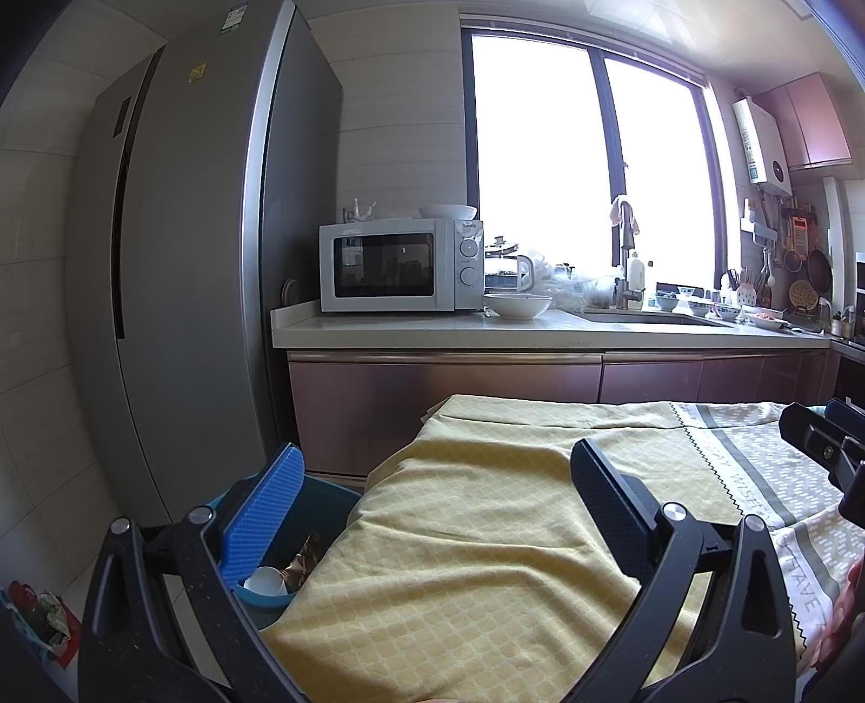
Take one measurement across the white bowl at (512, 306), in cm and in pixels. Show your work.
Physical span ≈ 16.4 cm
Edge pixels: (486, 305), (548, 307)
Apparent span = √((548 − 486)² + (307 − 305)²) = 62 px
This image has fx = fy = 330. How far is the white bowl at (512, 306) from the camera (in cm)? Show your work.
Distance from the camera = focal length × physical span / apparent span = 330 × 16.4 / 62 = 87.3 cm
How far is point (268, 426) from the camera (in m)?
0.695
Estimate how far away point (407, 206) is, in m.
1.165
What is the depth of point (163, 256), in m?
0.565
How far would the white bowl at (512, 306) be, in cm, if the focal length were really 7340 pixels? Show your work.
Distance from the camera = focal length × physical span / apparent span = 7340 × 16.4 / 62 = 1941.5 cm
